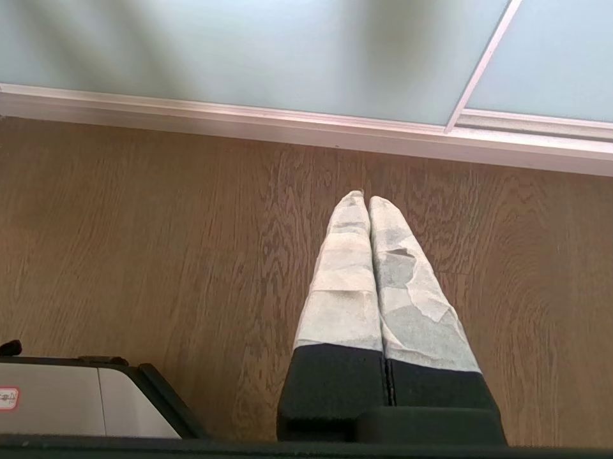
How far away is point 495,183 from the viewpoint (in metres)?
0.805

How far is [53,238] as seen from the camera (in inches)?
31.21

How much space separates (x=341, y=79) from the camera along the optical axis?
2.159 ft

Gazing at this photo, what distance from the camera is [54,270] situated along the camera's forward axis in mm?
774

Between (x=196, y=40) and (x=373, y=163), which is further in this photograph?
(x=373, y=163)

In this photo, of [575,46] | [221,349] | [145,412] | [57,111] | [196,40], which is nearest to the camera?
[145,412]

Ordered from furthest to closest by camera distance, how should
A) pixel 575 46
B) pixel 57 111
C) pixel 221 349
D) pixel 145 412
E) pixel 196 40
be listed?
pixel 57 111 → pixel 221 349 → pixel 196 40 → pixel 575 46 → pixel 145 412

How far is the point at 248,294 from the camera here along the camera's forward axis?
2.470ft

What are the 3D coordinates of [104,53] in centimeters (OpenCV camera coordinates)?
(-32.6, -28.5, 67.7)

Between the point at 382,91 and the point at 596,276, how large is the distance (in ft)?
1.786

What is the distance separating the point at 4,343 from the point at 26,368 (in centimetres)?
35.8

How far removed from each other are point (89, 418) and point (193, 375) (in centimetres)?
26.9

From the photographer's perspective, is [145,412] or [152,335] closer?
[145,412]

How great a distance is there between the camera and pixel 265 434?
2.227 feet

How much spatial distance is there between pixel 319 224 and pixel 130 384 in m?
0.435

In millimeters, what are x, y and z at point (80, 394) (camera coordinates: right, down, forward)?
(-247, 181, 456)

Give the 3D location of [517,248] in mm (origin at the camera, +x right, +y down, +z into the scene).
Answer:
(407, 38, 768)

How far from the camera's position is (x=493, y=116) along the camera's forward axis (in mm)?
688

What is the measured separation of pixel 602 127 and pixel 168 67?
0.745 metres

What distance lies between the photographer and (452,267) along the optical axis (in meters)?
0.759

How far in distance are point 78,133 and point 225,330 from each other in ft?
1.680

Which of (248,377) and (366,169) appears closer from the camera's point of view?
(248,377)

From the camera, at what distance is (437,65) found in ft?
1.970
